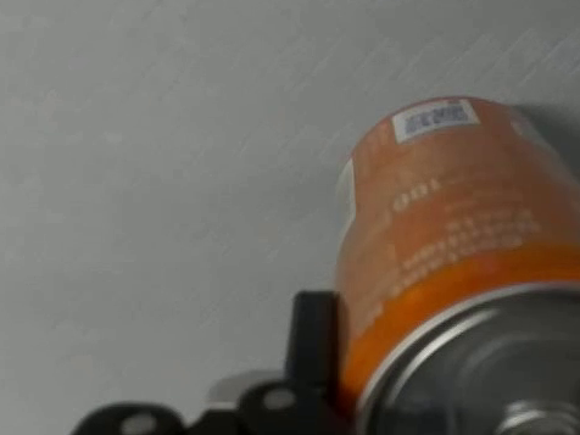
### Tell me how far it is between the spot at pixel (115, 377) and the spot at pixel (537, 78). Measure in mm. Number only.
153

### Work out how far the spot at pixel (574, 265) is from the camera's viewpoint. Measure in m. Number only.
0.125

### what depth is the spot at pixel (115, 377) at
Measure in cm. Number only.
27.5

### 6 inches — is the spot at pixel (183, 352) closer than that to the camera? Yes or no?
No

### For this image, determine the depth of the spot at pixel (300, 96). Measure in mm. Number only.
236

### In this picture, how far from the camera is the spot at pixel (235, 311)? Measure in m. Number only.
0.260

